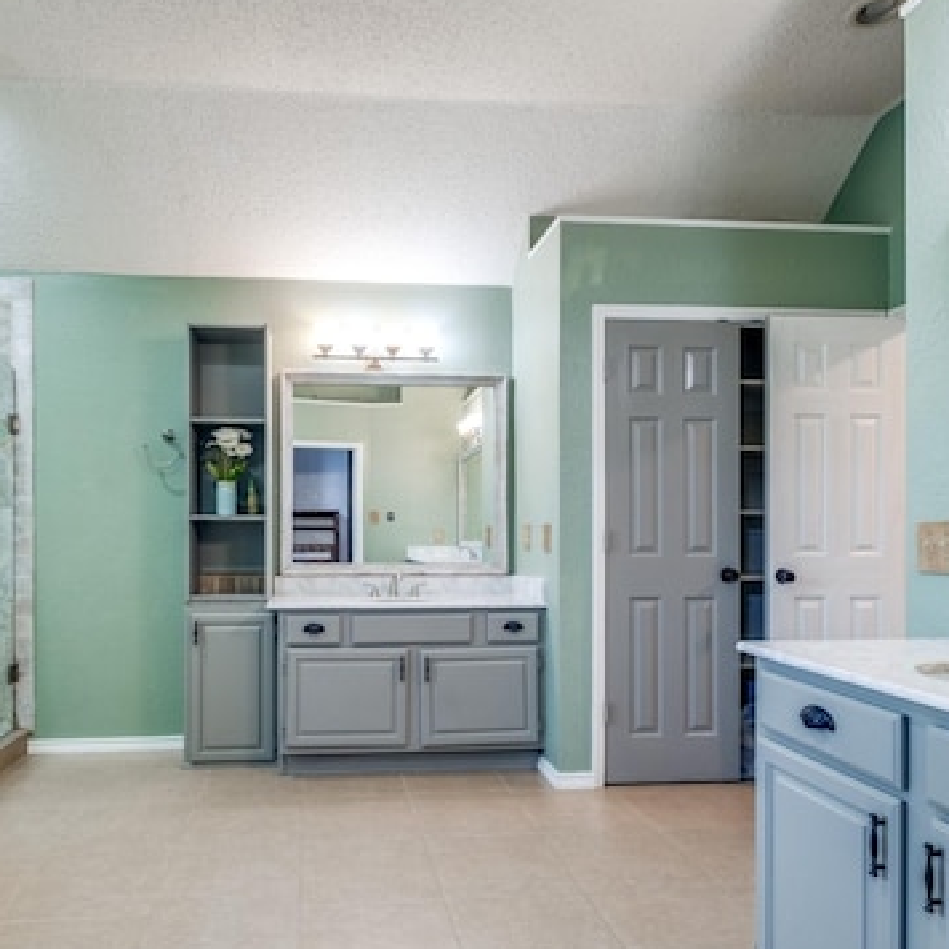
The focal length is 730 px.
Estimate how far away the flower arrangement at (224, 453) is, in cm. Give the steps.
Edge pixels: (227, 425), (228, 481)
True size ≈ 28.2 cm
Apparent size = √((228 - 227)² + (481 - 425)²) = 56 px
Depth = focal length × true size / apparent size = 730 × 28.2 / 56 = 367.6 cm
